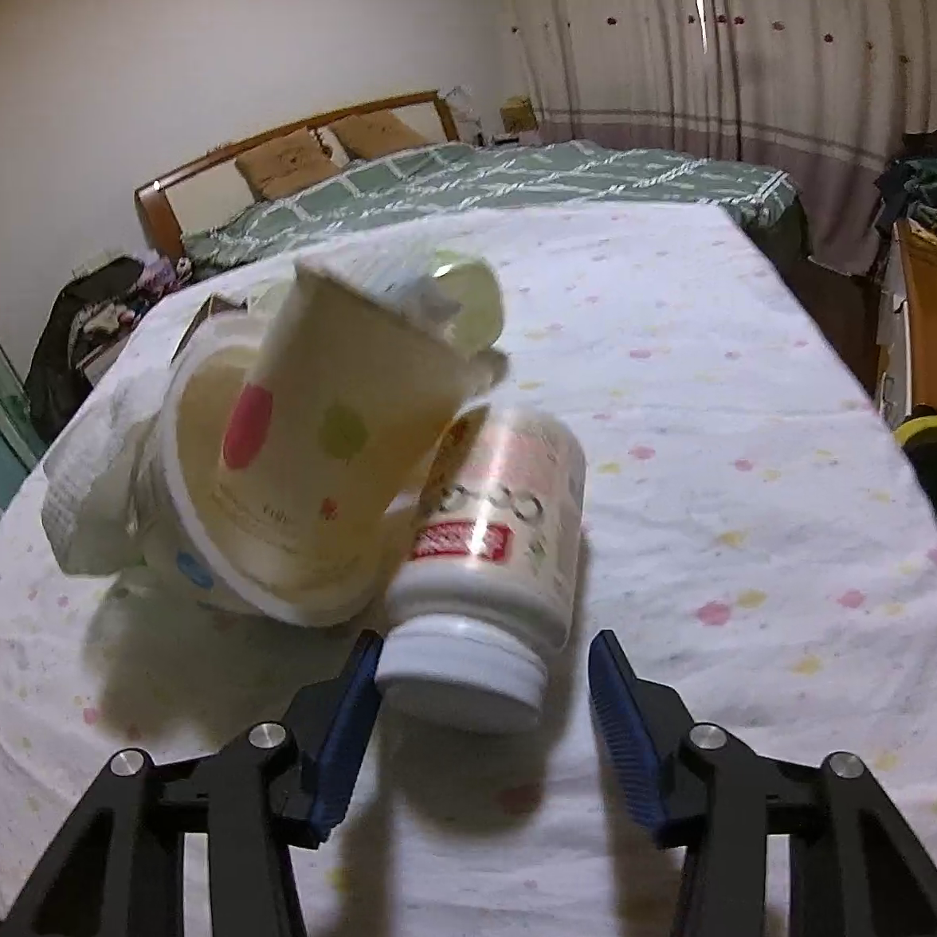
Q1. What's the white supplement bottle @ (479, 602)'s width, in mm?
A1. 39mm

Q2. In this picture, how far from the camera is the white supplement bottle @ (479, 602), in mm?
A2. 102mm

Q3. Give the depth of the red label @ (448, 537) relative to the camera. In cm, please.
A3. 11cm

